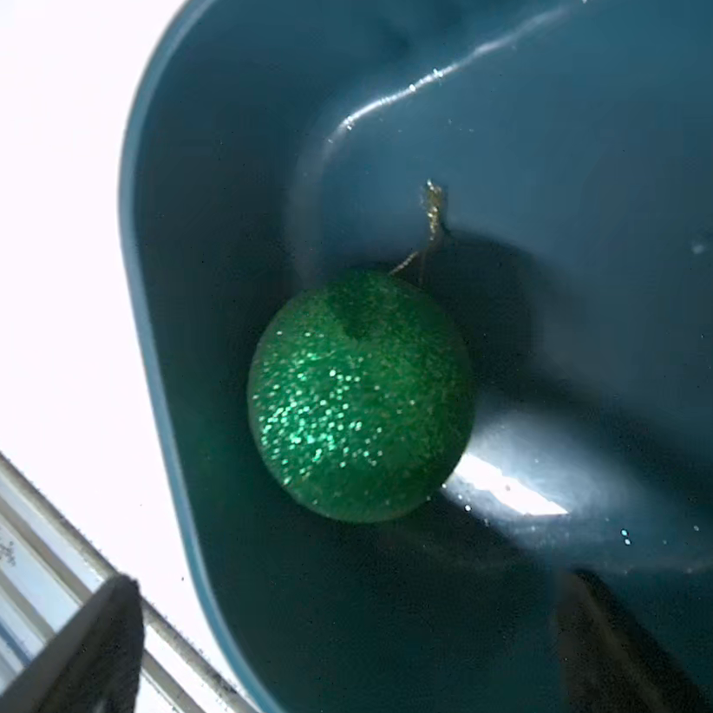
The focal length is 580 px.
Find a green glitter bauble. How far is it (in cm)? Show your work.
Position in the image: (360, 377)
Endpoints: (258, 447), (466, 353)
Apparent span = √((466 - 258)² + (447 - 353)²) = 228 px
Physical span ≈ 5.6 cm
Depth = focal length · physical span / apparent span = 580 · 5.6 / 228 = 14.2 cm
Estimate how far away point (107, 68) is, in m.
0.24
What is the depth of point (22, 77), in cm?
26.4
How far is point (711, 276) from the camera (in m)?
0.14
